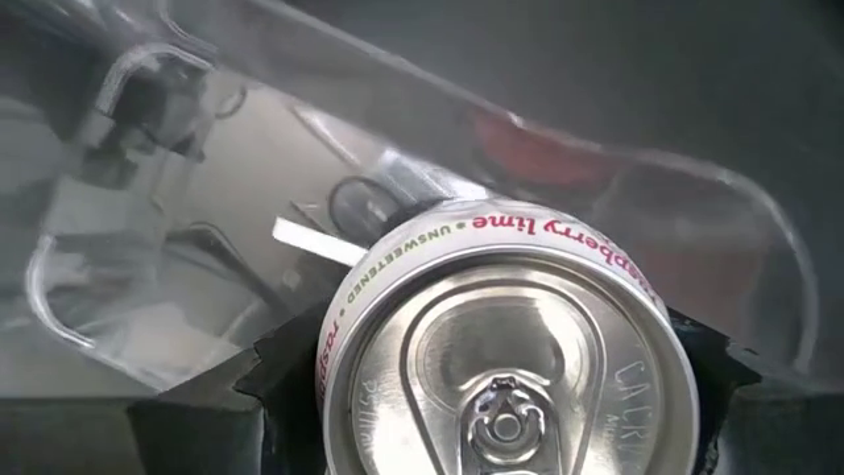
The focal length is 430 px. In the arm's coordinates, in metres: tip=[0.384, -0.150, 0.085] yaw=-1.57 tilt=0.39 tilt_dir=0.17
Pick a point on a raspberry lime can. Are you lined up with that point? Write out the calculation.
Raspberry lime can: pixel (508, 356)
Going straight down, the gripper lands at: (469, 312)
Gap right in the image ≈ 0.005 m
Gap up in the image ≈ 0.000 m
Image right, in the arm's axes = (cos(yaw), sin(yaw)) = (cos(-1.57), sin(-1.57)) = (0.001, -1.000)
Image up, in the arm's axes = (-sin(yaw), cos(yaw)) = (1.000, 0.001)
Move = gap right × image right + gap up × image up = 0.005 × (0.001, -1.000) + 0.000 × (1.000, 0.001) = (0.000, -0.005) m
New position = tip + move = (0.384, -0.150) + (0.000, -0.005) = (0.384, -0.155) m
Distance to move = √(0.000² + (-0.005)²) = 0.005 m
Lined up (within 0.02 m)? 0.005 < 0.02, so yes
